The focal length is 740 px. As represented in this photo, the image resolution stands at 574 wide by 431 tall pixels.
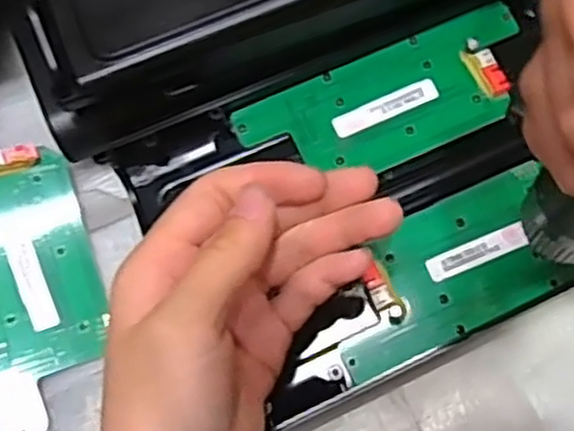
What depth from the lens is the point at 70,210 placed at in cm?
33.1

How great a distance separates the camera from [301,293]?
0.903 feet

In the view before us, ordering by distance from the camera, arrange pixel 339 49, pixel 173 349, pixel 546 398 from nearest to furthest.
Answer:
pixel 173 349 → pixel 546 398 → pixel 339 49

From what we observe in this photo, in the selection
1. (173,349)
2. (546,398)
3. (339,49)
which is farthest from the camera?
(339,49)

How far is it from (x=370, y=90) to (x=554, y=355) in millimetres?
140

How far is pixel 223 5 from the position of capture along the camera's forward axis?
0.294 m

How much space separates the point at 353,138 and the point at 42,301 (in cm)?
15.0

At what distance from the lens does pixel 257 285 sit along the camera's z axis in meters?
0.277

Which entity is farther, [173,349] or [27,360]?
[27,360]

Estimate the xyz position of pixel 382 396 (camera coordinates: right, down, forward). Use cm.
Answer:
(3.9, 7.3, 29.8)

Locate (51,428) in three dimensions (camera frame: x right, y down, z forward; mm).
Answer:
(-96, 87, 310)

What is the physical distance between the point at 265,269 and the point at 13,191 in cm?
12.2

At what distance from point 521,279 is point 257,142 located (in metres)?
0.129

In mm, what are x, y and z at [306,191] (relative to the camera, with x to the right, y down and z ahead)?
(7, -9, 268)

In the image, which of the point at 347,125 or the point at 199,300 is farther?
the point at 347,125

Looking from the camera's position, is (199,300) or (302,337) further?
(302,337)

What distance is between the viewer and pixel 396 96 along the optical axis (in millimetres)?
331

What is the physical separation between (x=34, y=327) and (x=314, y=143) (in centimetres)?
14.1

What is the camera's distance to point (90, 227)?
0.331m

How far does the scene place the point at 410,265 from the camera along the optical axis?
0.996 feet

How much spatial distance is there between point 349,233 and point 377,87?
0.091m

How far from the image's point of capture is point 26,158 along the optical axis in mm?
328

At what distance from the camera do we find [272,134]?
0.333 meters
